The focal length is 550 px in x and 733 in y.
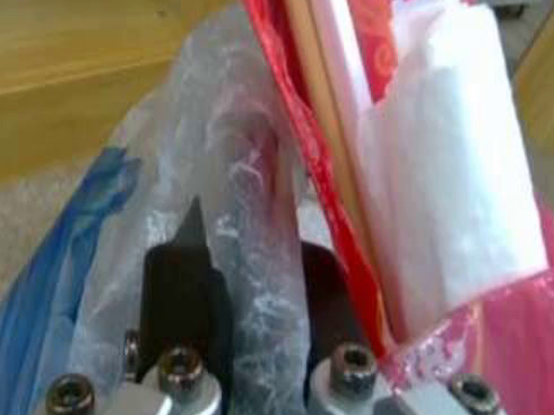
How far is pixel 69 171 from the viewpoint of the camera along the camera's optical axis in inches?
22.27

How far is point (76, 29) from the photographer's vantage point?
57.3cm

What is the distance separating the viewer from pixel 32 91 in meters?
0.49

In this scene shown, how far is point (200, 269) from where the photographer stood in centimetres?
11.4

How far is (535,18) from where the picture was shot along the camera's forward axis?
5.610ft

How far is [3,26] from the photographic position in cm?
52.2

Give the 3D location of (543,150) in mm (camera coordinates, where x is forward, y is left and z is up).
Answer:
(1181, -519, 83)

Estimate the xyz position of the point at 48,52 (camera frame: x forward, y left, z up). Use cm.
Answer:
(52.8, 23.2, 12.0)

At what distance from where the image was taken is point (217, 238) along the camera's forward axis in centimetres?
12.8

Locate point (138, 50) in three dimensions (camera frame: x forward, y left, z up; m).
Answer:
(0.600, 0.155, 0.134)

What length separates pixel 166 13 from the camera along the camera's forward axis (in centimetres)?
68.1

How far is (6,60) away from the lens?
492 mm
